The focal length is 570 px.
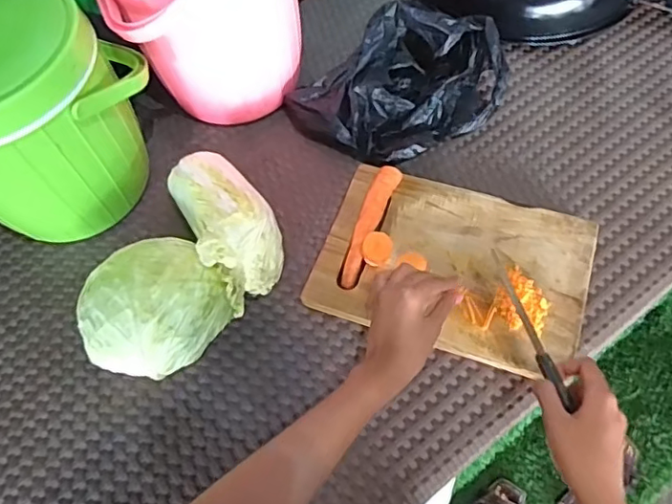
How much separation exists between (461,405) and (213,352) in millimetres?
276

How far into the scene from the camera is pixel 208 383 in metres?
0.637

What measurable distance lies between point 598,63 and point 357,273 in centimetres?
49.0

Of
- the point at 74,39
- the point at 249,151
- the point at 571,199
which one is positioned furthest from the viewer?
the point at 249,151

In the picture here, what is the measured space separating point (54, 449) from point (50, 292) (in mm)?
194

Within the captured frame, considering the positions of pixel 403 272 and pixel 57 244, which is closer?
pixel 403 272

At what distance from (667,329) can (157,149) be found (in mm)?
1321

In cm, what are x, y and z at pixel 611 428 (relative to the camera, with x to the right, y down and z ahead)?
(22.5, 14.3, 46.1)

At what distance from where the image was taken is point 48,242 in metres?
0.751

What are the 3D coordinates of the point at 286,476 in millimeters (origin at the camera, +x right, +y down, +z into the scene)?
(-37, 171, 449)

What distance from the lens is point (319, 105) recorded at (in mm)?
750

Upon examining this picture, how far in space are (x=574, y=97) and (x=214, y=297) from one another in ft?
1.831

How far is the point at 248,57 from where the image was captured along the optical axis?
0.694 meters

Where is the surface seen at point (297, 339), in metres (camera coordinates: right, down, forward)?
(-0.041, 0.097, 0.645)

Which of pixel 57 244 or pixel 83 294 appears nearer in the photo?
pixel 83 294

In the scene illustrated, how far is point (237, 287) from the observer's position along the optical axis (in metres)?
0.622

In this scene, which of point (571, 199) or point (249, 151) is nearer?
point (571, 199)

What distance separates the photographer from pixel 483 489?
1.326 metres

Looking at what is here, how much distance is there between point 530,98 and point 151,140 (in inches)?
21.13

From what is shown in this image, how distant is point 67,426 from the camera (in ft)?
2.073

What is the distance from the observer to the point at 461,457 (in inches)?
22.40

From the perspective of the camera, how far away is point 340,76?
2.482 feet

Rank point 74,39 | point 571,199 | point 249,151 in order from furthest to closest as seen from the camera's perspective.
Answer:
point 249,151
point 571,199
point 74,39
